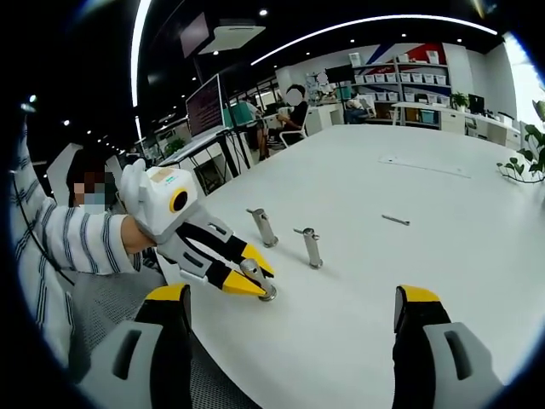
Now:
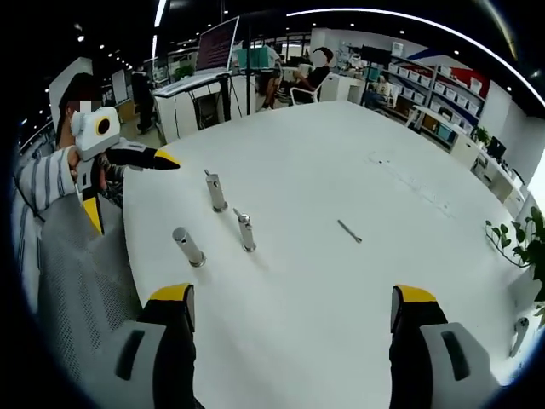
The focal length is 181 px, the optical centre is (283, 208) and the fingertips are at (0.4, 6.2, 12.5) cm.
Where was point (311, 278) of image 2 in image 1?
[383, 268]
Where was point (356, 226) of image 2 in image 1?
[398, 213]
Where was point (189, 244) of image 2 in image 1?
[260, 275]
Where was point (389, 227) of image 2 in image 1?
[424, 204]
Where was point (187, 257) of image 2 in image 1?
[258, 293]
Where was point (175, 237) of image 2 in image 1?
[245, 269]
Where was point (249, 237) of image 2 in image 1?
[315, 253]
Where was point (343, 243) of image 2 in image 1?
[395, 231]
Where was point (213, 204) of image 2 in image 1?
[263, 241]
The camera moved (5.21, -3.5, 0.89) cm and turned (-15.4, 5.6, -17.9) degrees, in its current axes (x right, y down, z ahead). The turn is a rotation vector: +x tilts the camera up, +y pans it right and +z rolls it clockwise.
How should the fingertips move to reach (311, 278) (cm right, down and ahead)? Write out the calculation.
In image 1: (383, 268)
Lens distortion: too large to triangulate
Depth ~ 21.5 cm
Right of the camera ~ 3.5 cm
Down from the camera ~ 8.9 cm
From the fingertips = (right, down, depth) - fingertips = (3.5, 8.9, 21.5) - (0.4, 6.2, 12.5) = (3.1, 2.7, 9.0) cm
Would closing now pinch that exact spot? no
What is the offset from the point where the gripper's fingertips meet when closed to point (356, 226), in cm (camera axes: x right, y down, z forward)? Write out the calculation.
In image 1: (398, 213)
Lens distortion: too large to triangulate
Depth ~ 27.4 cm
Right of the camera ~ 11.7 cm
Down from the camera ~ 2.9 cm
From the fingertips = (right, down, depth) - fingertips = (11.7, 2.9, 27.4) - (0.4, 6.2, 12.5) = (11.3, -3.3, 14.9) cm
Would closing now pinch that exact spot? no
